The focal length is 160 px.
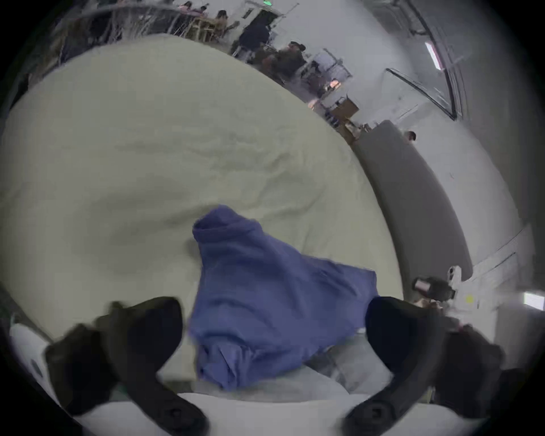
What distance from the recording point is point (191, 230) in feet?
0.671

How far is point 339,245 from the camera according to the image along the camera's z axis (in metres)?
0.432

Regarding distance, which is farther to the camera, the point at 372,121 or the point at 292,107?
the point at 372,121

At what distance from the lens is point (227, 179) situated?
0.915ft

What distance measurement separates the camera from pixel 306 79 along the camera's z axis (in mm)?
5178

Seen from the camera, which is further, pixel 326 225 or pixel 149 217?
pixel 326 225

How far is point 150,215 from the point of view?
0.570 ft

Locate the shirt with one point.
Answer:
[265, 295]

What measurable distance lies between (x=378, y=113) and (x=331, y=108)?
127.28 inches

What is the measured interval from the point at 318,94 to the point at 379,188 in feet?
23.801

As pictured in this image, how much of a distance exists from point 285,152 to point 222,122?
0.658 ft

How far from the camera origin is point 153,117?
0.224m

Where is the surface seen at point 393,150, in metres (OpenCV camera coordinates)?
(0.990, -0.563, 1.008)

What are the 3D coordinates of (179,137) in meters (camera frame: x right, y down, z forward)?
(-0.177, -0.154, 0.249)

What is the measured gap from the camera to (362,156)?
1263 mm

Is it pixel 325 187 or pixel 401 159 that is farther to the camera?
pixel 401 159

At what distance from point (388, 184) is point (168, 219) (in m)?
1.329

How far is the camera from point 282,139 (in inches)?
19.34
